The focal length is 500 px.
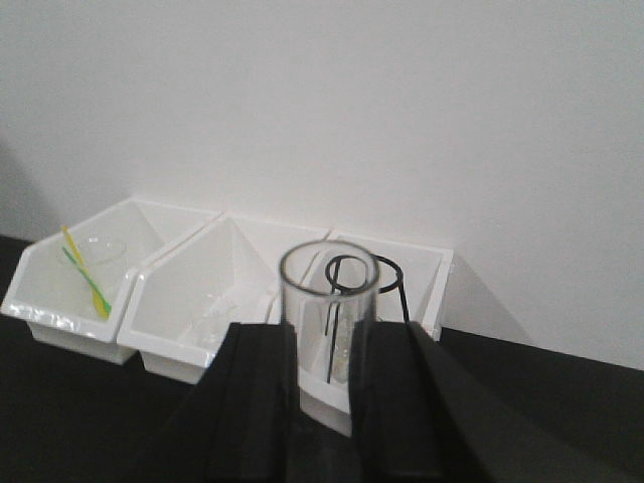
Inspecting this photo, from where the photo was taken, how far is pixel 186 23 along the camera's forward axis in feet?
2.022

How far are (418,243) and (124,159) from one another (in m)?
0.437

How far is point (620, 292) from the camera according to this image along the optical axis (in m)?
0.569

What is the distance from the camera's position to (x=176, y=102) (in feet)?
2.179

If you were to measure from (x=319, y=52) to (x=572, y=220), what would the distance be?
0.340 m

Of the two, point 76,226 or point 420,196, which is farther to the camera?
point 76,226

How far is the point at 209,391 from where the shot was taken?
8.9 cm

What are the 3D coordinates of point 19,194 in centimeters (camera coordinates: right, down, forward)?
(-49.9, -5.3, 83.2)

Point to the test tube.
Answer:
[329,292]

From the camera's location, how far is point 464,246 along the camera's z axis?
24.02 inches

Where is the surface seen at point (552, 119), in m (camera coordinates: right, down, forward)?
(0.239, -0.112, 0.524)

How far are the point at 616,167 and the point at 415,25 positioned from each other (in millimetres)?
256

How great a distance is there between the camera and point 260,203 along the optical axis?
0.684 m

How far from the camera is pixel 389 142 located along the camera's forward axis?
590 mm

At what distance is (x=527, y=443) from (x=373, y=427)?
0.026 metres

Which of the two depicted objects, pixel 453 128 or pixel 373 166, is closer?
pixel 453 128

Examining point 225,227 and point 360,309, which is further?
point 225,227

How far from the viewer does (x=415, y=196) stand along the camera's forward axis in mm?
606
